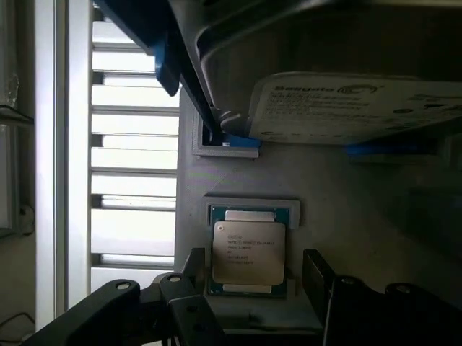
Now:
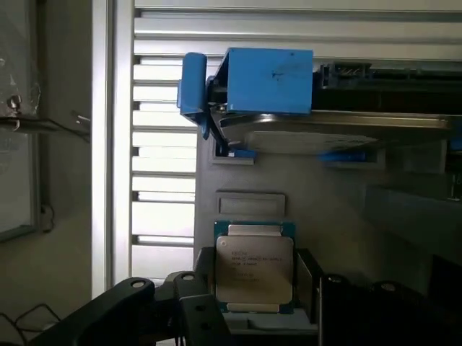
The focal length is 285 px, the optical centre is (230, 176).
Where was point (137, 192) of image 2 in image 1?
[100, 196]
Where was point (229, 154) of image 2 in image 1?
[223, 144]
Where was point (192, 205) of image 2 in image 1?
[171, 213]
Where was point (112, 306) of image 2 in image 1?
on the gripper
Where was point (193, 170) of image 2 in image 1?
[174, 166]
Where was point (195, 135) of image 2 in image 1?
[175, 118]
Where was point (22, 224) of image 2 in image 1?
[1, 226]
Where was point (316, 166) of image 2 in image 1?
[342, 160]
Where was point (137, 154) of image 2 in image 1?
[99, 145]
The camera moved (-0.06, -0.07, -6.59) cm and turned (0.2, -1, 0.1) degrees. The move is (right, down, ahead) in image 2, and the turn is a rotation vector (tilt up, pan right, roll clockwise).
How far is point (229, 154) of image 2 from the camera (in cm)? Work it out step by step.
Match in image 1: (223, 144)
Lens distortion: small
Corrected for the turn = (223, 144) rotated by (-0.2, 1, -0.1) degrees = (228, 145)
Shift in y = 145 - 154 = -9 px, too small to triangulate
Depth ≈ 23.8 cm
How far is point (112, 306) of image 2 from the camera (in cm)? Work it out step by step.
Match in image 1: it moves with the camera, so can't triangulate
Depth ≈ 8.3 cm
